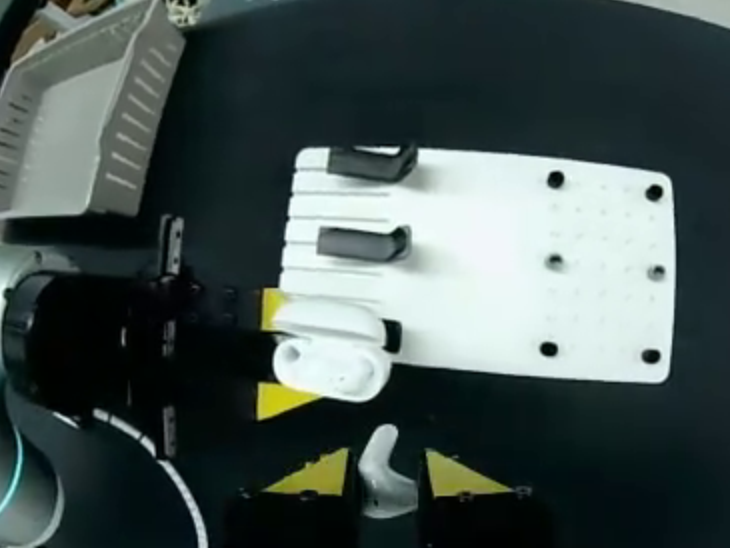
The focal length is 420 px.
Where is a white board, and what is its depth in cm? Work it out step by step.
Pixel: (521, 263)
Edge pixels: (471, 371), (489, 154)
Span in pixels = √((489 - 471)² + (371 - 154)²) = 218 px
True span ≈ 15.9 cm
Distance from the camera = focal length · true span / span in pixels = 420 · 15.9 / 218 = 30.6 cm
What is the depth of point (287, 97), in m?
0.341
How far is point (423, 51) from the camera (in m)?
0.320
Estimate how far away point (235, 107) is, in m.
0.352
